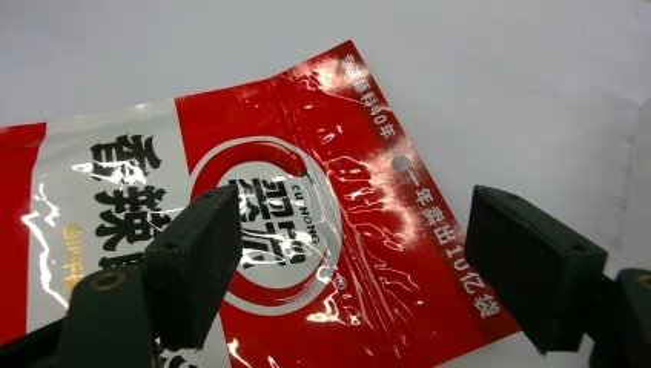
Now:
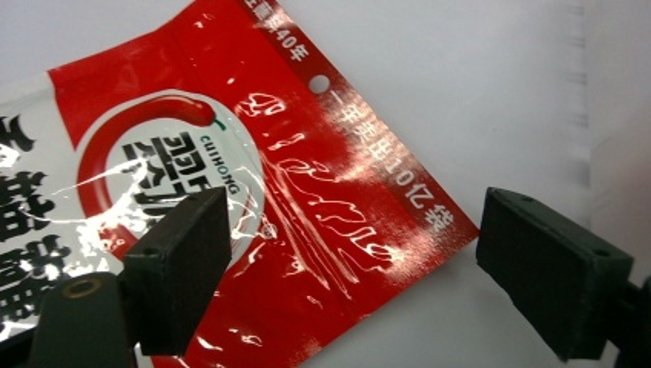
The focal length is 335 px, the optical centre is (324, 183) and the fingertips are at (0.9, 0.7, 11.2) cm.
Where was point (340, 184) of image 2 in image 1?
[405, 255]
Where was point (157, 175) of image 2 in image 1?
[252, 212]
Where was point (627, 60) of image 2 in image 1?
out of view
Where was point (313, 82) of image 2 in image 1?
[396, 160]
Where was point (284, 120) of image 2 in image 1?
[366, 187]
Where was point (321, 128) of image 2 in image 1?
[396, 202]
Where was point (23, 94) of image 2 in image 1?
[154, 115]
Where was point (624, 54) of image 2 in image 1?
out of view
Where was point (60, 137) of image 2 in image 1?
[180, 161]
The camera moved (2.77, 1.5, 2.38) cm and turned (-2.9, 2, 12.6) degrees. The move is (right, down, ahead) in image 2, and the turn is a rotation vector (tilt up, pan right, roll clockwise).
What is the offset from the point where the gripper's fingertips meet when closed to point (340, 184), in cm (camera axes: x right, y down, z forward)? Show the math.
Match in image 1: (405, 255)
Lens distortion: small
Corrected for the turn = (405, 255) rotated by (2.9, -2, -12.6) degrees = (404, 219)
Shift in x = 404 - 340 = 64 px
Pixels from centre = 404 - 324 = 80 px
Depth = (focal length * move right - pixels from centre * move ahead) / shift = (335 * 2.77 - 80 * 2.38) / 64 = (927.95 - 190.4) / 64 = 737.55 / 64 = 11.5 cm
Right of the camera = (x - centre x) * depth / focal length = (340 - 324) * 11.5 / 335 = 0.5 cm
Down from the camera = (y - centre y) * depth / focal length = (184 - 183) * 11.5 / 335 = 0.0 cm
Offset = (right, down, depth) - fingertips = (0.5, 0.0, 11.5) - (0.9, 0.7, 11.2) = (-0.4, -0.7, 0.3) cm
Is that point where the fingertips would close? yes
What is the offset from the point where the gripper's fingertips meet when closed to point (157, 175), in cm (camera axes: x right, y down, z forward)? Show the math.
Match in image 1: (252, 212)
Lens distortion: small
Corrected for the turn = (252, 212) rotated by (2.9, -2, -12.6) degrees = (246, 212)
Shift in x = 246 - 157 = 89 px
Pixels from centre = 246 - 324 = -78 px
Depth = (focal length * move right - pixels from centre * move ahead) / shift = (335 * 2.77 - (-78) * 2.38) / 89 = (927.95 - (-185.64)) / 89 = 1113.59 / 89 = 12.5 cm
Right of the camera = (x - centre x) * depth / focal length = (157 - 324) * 12.5 / 335 = -6.2 cm
Down from the camera = (y - centre y) * depth / focal length = (175 - 183) * 12.5 / 335 = -0.3 cm
Offset = (right, down, depth) - fingertips = (-6.2, -0.3, 12.5) - (0.9, 0.7, 11.2) = (-7.1, -1.0, 1.3) cm
Is that point where the fingertips would close? no
